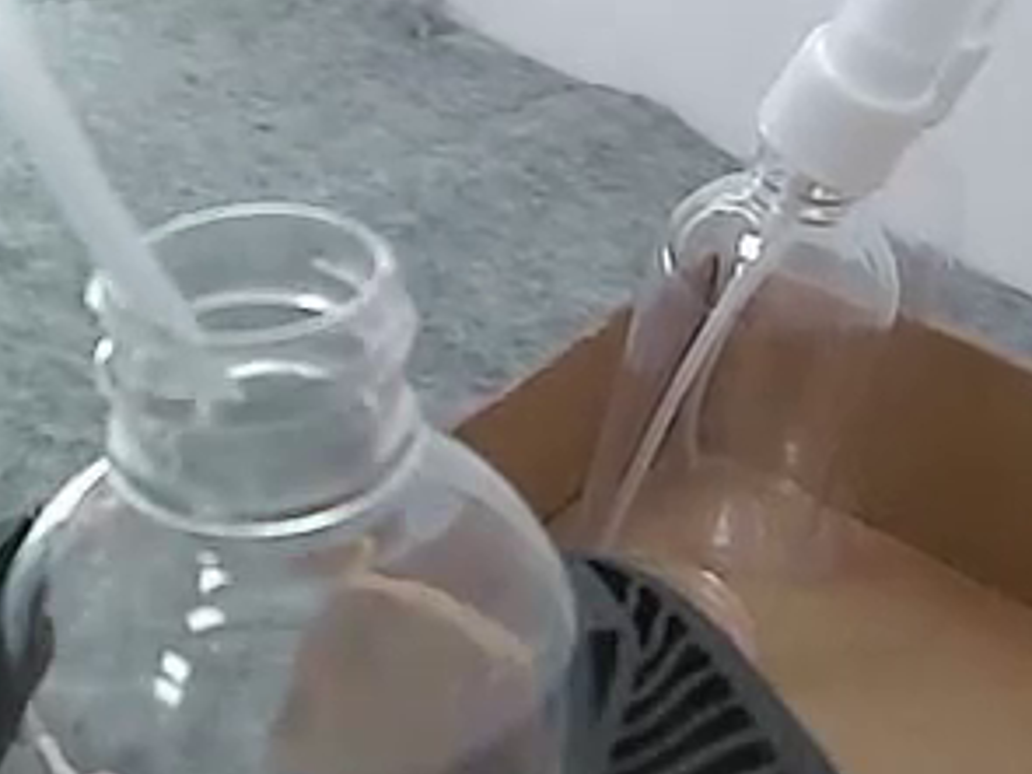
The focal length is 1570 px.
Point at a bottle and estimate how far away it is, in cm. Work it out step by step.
Location: (292, 621)
Opposite edges: (1, 649), (571, 649)
Apparent span = 571 - 1 = 570 px
True span ≈ 4.2 cm
Depth = focal length * true span / apparent span = 1570 * 4.2 / 570 = 11.6 cm
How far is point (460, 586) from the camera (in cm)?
11.1
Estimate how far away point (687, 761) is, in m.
0.100
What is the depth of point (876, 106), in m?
0.252
